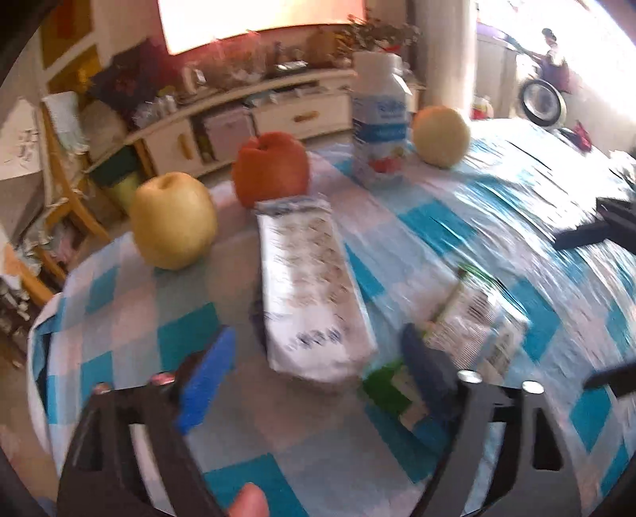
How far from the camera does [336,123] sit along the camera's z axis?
1.221m

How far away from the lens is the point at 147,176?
996mm

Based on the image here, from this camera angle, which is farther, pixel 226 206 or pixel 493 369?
pixel 226 206

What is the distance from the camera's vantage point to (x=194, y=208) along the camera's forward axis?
0.166m

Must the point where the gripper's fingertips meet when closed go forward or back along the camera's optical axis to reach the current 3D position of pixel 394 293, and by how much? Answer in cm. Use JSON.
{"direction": "forward", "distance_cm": 2.7}

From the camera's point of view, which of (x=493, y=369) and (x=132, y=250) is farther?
(x=132, y=250)

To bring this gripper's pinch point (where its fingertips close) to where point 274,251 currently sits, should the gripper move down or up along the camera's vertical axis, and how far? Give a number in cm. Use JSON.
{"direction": "up", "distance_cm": 4.2}

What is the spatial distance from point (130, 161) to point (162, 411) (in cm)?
137.4

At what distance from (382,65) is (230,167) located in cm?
120.6

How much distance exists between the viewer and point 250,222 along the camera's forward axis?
218 mm

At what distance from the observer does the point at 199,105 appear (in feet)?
2.818

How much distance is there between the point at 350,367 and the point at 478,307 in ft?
0.265

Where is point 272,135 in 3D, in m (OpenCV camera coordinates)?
(-0.042, -0.114, 0.194)

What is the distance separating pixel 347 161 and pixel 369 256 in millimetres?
151

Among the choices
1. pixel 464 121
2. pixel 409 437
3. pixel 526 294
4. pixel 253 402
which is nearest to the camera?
pixel 409 437

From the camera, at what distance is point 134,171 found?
94.6 centimetres

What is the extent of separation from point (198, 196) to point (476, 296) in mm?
207

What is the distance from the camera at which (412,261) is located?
17.3 centimetres

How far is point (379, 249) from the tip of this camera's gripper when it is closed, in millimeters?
83

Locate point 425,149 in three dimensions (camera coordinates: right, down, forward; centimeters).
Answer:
(12.2, -13.2, 24.3)

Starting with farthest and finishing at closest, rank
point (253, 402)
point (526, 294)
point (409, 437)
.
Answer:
point (526, 294), point (253, 402), point (409, 437)

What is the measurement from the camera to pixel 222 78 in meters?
0.863

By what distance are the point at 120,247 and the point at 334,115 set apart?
128.8 cm

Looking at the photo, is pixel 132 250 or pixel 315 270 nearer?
pixel 315 270

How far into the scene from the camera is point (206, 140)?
101.5 centimetres

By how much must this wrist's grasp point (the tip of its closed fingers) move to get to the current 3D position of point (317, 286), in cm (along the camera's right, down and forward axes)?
(-0.1, -2.2, 0.4)

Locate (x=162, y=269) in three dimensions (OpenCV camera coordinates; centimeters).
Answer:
(-14.5, 0.5, 19.3)
